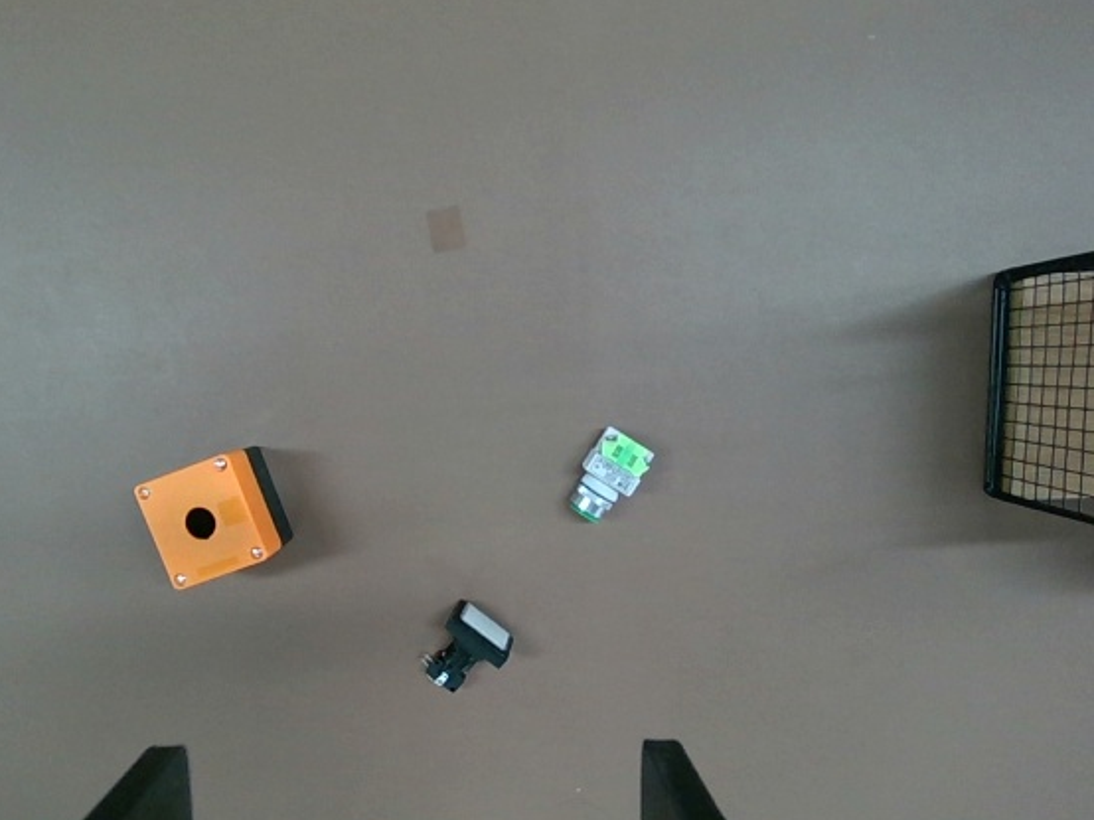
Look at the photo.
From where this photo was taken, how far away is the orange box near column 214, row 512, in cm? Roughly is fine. 51
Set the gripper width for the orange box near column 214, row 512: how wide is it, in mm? 88
